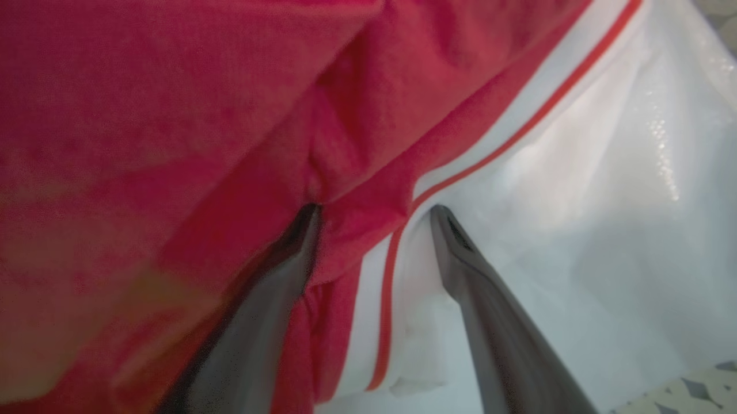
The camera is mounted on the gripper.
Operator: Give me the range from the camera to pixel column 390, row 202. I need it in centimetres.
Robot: 9.3 cm, roughly.
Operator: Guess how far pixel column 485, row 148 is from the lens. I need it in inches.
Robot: Depth: 3.7 in.
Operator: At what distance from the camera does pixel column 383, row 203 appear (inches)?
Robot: It's about 3.7 in away.
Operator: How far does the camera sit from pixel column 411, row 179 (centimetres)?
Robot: Maybe 9.1 cm.
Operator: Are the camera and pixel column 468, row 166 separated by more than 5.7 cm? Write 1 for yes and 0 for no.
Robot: 1
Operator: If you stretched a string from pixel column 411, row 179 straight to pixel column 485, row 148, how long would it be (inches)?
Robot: My estimate is 1.1 in.
